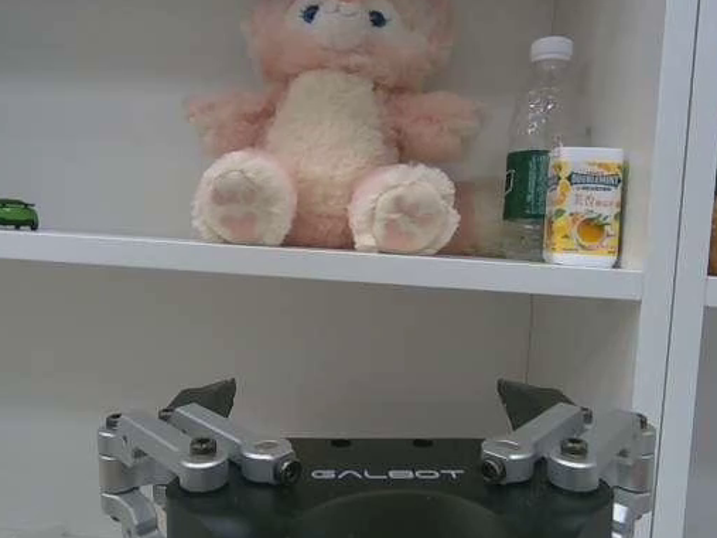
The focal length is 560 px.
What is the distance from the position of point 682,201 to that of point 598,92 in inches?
5.23

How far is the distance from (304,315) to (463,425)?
0.206m

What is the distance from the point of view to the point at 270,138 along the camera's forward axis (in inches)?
17.88

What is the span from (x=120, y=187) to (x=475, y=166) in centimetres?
37.8

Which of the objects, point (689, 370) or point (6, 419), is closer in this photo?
point (689, 370)

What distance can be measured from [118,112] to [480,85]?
0.388m

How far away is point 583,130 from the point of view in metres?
0.442

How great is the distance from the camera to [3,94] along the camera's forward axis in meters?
0.595

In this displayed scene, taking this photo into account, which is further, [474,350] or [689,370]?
[474,350]

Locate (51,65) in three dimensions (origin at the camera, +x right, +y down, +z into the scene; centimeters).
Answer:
(-33.7, -22.3, 59.1)

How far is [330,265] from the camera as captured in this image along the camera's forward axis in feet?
1.148

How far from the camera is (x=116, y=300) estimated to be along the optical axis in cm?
60.1

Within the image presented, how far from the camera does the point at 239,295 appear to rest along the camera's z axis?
0.596 meters

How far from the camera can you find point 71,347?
1.987 feet

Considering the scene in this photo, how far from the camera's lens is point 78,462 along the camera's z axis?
61.2cm

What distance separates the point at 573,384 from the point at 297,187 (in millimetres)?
273

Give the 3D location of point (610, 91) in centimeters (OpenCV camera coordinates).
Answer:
(18.6, -13.2, 41.1)

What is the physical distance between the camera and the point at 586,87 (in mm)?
457

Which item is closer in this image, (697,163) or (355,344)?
(697,163)

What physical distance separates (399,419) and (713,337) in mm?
336

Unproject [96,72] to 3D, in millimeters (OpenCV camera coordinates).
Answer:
(-285, -214, 589)
